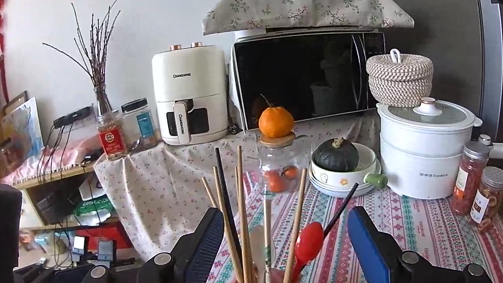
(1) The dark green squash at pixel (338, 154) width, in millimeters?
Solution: Somewhere near 73 millimeters.
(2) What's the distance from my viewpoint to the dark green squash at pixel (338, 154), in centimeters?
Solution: I'd say 50.5 centimeters.
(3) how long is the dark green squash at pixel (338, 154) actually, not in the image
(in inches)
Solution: Around 4.0 inches, longest side.
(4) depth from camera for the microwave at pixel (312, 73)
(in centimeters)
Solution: About 63.4 centimeters.
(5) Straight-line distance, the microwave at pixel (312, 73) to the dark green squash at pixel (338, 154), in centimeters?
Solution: Straight line: 25.7 centimeters.
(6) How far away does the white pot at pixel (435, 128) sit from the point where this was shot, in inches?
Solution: About 14.7 inches.
